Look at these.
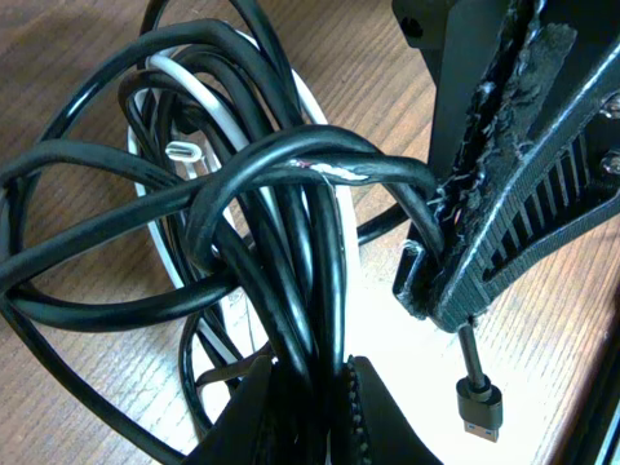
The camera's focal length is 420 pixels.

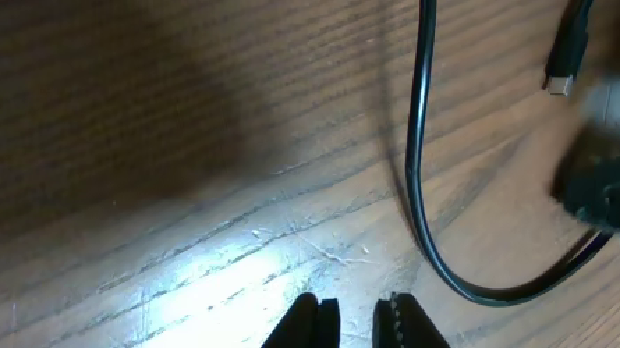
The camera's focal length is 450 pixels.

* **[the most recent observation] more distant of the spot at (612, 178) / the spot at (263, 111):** the spot at (612, 178)
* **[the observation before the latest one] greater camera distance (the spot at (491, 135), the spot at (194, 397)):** the spot at (194, 397)
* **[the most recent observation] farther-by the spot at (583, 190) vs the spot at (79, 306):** 4 cm
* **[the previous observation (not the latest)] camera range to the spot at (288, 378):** 8 cm
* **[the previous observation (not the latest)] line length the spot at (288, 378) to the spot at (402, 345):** 17 cm
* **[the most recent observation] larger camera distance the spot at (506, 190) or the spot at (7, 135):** the spot at (506, 190)
